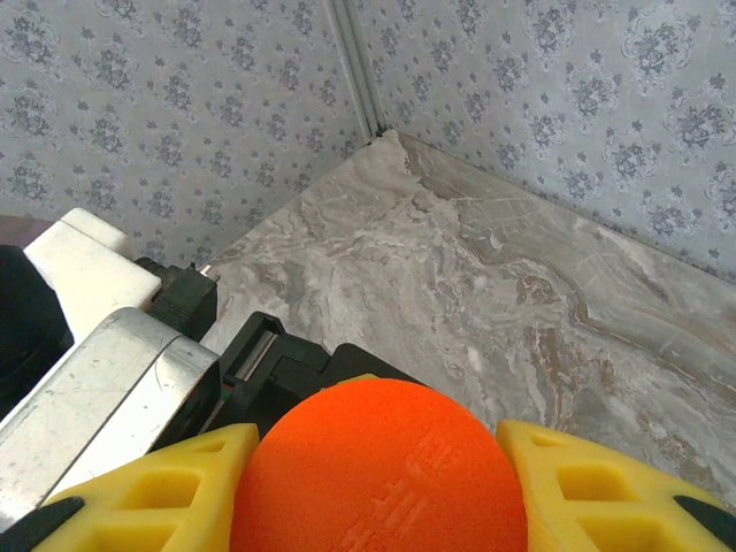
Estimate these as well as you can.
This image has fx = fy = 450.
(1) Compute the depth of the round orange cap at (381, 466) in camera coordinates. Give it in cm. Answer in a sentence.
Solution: The distance between the lens and the round orange cap at (381, 466) is 7.4 centimetres.
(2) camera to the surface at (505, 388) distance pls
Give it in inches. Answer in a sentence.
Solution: The z-distance from the camera to the surface at (505, 388) is 19.3 inches.
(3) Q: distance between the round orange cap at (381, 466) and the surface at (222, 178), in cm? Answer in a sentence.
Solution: Measured in 3D, the distance from the round orange cap at (381, 466) to the surface at (222, 178) is 75.5 centimetres.
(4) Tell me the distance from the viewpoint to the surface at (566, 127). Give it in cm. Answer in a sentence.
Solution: The camera is separated from the surface at (566, 127) by 55.7 centimetres.
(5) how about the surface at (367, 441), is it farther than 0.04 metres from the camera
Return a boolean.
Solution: true
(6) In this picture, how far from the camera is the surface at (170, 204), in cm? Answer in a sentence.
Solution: From the lens, the surface at (170, 204) is about 72.2 centimetres away.
